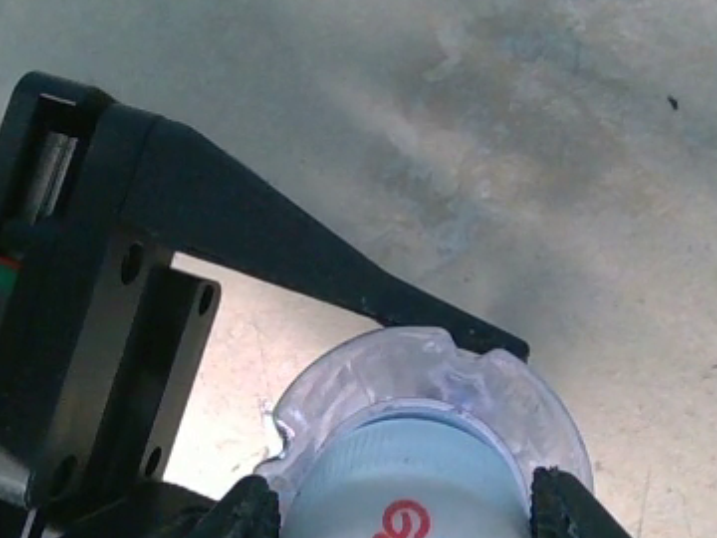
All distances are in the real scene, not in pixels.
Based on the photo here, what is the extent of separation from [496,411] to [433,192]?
0.179 meters

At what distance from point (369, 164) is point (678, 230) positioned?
0.113 m

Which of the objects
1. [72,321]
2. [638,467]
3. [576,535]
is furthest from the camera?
[638,467]

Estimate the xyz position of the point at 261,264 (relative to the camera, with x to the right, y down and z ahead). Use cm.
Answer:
(-1.7, -0.1, 13.9)

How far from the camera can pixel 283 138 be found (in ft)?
0.980

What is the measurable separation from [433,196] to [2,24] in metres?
0.196

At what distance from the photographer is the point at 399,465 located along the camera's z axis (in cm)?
9.1

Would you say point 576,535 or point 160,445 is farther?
point 160,445

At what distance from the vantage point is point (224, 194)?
138mm

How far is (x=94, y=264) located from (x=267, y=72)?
0.604ft

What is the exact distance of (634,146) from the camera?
27.1 centimetres

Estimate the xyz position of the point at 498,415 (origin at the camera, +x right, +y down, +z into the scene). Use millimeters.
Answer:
(20, 21, 113)

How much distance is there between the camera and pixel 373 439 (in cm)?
9.7

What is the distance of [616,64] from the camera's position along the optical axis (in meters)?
0.275

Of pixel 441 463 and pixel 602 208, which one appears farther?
pixel 602 208

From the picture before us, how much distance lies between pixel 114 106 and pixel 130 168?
0.044 ft

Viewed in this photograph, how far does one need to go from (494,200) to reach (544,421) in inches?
6.83

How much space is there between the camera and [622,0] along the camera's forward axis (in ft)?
0.905

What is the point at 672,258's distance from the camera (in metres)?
0.265

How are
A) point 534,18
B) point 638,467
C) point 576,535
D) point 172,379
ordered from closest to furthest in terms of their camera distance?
point 576,535 → point 172,379 → point 638,467 → point 534,18

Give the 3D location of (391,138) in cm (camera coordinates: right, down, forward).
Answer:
(1.2, -4.9, 29.0)

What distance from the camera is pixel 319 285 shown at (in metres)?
0.140

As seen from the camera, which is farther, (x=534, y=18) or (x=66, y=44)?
(x=66, y=44)
